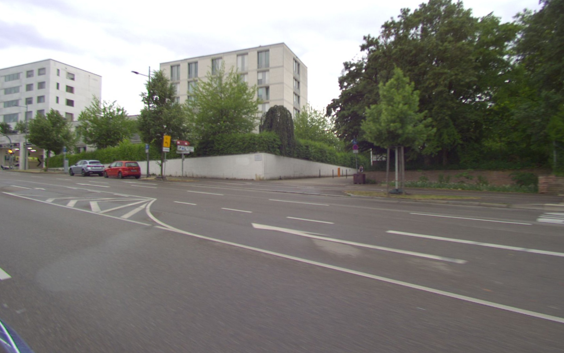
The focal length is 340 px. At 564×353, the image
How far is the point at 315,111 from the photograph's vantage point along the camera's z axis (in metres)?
53.0

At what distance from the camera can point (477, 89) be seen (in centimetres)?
2678

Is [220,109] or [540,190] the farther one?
[220,109]

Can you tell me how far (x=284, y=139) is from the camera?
3219 cm

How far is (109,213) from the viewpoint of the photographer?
11.0 meters

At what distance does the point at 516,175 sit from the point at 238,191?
16.8 meters

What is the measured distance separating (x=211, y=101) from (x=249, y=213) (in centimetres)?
2488

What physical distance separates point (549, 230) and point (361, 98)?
2226 centimetres

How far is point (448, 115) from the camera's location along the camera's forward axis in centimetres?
2095

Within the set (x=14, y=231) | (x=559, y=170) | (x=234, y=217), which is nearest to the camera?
(x=14, y=231)

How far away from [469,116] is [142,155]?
33.6 m

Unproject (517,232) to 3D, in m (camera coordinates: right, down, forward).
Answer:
(5.23, 1.20, 7.70)

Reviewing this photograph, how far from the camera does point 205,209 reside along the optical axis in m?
11.9

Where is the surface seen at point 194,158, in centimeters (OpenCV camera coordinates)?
(-893, -179, 3465)

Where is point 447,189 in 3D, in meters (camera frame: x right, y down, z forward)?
(9.95, 0.74, 20.73)

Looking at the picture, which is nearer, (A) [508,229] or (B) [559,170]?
(A) [508,229]

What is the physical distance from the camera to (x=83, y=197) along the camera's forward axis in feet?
51.9

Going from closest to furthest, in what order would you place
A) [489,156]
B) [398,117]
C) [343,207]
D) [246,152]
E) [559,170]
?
[343,207], [398,117], [559,170], [489,156], [246,152]

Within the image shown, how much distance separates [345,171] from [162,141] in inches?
1320

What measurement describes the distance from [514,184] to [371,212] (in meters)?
15.1

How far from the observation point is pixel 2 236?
7.47 meters

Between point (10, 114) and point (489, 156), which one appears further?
point (10, 114)

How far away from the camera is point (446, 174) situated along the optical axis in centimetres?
2388
